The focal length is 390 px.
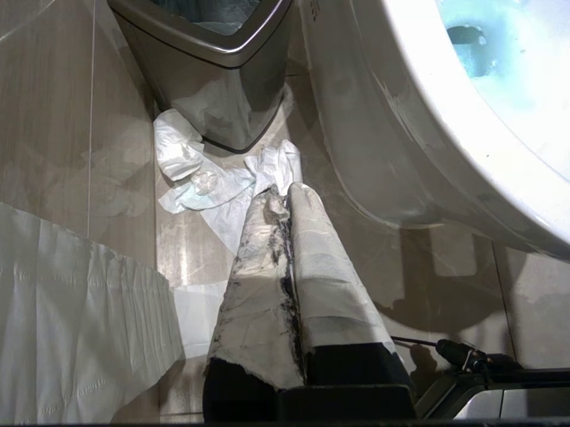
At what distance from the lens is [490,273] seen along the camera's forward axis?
0.711 m

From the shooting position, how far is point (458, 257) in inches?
28.10

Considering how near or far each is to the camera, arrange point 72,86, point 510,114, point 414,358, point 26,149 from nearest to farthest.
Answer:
point 26,149 → point 72,86 → point 510,114 → point 414,358

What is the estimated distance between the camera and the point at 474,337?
26.68 inches

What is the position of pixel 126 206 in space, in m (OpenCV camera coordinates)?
(-0.228, -0.010, 0.534)

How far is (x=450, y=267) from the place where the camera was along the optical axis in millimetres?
707

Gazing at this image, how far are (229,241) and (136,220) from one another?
0.566 ft

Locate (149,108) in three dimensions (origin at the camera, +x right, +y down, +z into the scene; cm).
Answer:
(-25.6, -19.8, 70.7)

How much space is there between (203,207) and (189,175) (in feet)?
0.211

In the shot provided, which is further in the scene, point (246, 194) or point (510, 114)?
point (246, 194)

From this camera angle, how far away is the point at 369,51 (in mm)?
384

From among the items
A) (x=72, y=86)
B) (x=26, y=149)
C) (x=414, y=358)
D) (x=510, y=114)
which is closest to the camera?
(x=26, y=149)

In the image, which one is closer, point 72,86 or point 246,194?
point 72,86

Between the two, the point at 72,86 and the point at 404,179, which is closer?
the point at 72,86

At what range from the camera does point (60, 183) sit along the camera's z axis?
1.142ft

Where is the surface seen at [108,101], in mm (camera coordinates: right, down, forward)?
(-235, -150, 494)

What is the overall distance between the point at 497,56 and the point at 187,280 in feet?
1.872

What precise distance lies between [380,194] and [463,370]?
272 millimetres

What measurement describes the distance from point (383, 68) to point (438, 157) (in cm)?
9.9

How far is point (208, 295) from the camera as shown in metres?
0.658

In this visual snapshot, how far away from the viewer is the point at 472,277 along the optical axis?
0.706 meters

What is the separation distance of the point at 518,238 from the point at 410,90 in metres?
0.147

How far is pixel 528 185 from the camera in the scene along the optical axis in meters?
0.302
